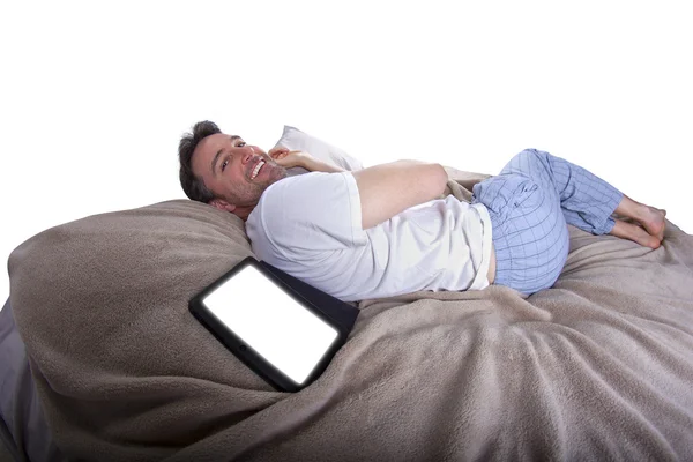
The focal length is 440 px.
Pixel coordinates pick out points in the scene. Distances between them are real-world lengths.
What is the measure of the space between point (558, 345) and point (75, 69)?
1532 millimetres

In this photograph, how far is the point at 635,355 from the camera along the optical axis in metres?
0.84

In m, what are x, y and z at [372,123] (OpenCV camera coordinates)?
(0.11, -0.46, 1.87)

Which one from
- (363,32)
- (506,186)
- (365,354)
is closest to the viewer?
(365,354)

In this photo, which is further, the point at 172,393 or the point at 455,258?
the point at 455,258

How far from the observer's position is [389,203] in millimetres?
943

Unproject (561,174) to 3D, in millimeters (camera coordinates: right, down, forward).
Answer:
(631, -164, 1281)

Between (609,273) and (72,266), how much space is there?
4.23 feet

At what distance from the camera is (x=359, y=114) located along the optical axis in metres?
1.85

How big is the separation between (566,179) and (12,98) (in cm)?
166

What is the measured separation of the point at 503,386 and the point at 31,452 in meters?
0.96

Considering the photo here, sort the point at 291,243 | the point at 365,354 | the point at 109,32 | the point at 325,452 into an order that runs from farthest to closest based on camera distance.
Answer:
the point at 109,32, the point at 291,243, the point at 365,354, the point at 325,452

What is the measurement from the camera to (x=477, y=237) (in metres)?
1.09

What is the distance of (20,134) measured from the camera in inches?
52.7

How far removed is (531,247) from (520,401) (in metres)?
0.50

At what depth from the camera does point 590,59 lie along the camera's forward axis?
65.7 inches

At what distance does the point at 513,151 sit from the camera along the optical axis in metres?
1.88

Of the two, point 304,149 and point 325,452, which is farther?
point 304,149

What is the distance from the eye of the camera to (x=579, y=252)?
1.28 m

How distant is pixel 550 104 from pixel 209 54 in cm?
134

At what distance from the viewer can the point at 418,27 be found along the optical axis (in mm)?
1688

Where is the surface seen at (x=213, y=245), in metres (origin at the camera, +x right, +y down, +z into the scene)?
(-0.30, 0.03, 0.98)

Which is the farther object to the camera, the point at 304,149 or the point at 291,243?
the point at 304,149
